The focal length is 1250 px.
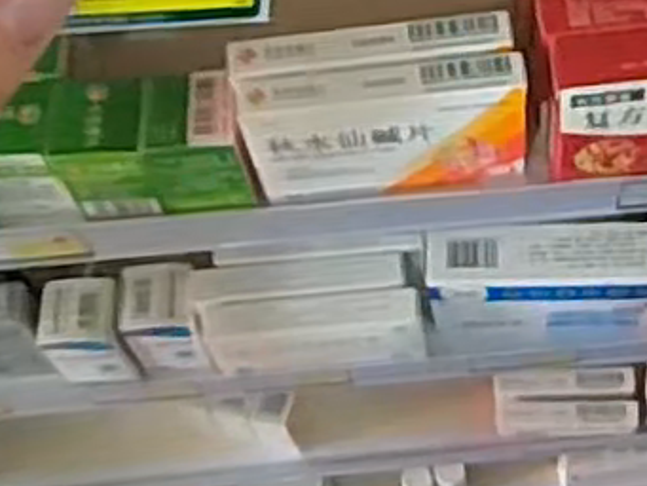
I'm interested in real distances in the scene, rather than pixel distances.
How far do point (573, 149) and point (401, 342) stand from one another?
231 millimetres

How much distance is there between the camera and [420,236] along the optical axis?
28.17 inches

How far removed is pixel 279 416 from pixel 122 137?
1.425ft

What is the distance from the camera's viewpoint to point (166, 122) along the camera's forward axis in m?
0.531

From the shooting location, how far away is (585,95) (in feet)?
1.602

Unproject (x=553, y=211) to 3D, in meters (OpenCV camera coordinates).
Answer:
(0.129, -0.018, 0.695)

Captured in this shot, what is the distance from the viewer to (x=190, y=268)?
0.728 meters

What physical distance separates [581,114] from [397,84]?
2.95 inches

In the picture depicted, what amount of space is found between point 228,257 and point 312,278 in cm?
5.1

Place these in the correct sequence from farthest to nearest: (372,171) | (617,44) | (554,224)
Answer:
(554,224) → (372,171) → (617,44)

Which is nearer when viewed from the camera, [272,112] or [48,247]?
[272,112]

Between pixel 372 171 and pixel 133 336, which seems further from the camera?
pixel 133 336

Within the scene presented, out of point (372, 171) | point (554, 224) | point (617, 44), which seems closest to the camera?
point (617, 44)

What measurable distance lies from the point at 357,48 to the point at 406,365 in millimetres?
284

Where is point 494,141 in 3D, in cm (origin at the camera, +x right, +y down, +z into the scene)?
(7.2, -4.3, 52.3)

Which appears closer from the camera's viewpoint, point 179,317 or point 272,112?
point 272,112

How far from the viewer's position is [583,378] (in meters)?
0.924

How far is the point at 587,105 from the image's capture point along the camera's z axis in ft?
1.610

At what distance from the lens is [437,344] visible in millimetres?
753

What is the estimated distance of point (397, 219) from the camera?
712mm

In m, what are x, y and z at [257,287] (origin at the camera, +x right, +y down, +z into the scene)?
(-0.038, 0.026, 0.725)

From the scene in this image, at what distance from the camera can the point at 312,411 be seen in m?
0.966

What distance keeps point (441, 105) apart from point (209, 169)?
10.5 cm
